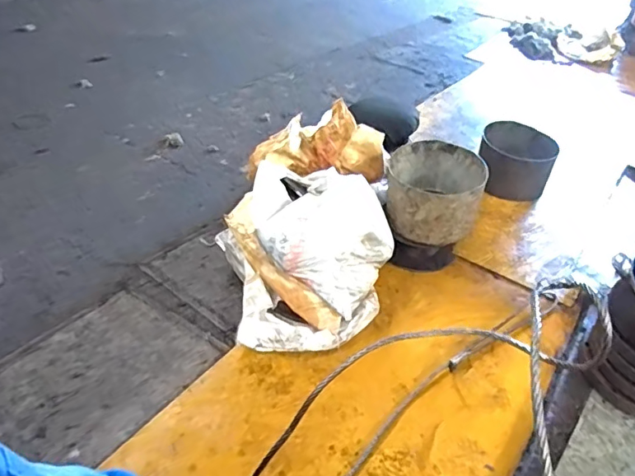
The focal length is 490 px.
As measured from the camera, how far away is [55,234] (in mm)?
1502

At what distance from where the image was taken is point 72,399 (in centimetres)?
110.7

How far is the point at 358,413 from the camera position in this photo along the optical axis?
1.111 metres

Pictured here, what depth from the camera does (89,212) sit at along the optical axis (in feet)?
5.265

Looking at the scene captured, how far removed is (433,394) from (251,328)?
47.4 centimetres

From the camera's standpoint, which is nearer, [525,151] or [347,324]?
[347,324]

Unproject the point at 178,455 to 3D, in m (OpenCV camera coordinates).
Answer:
(-0.281, 0.442, 1.026)

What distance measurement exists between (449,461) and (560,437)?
0.250m

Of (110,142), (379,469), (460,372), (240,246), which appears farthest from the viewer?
(110,142)

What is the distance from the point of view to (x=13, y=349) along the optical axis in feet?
3.895

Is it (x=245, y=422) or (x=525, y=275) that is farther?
(x=525, y=275)

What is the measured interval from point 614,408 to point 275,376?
79.7 cm

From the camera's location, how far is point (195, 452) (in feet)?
3.389

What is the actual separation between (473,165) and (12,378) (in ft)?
4.328

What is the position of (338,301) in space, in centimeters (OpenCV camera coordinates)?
(5.5, 16.5, 128.6)

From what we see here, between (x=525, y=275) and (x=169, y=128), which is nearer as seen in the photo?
(x=525, y=275)

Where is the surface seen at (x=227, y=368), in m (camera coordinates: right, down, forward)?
(-0.211, 0.310, 1.186)

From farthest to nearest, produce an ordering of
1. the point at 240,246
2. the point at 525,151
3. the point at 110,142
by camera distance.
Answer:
the point at 110,142
the point at 525,151
the point at 240,246

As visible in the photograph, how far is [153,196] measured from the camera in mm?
1710

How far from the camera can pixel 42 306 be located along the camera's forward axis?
1.276m

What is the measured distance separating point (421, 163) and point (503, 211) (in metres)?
0.411

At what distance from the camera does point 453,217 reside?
1349mm

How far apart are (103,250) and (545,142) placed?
1.503m
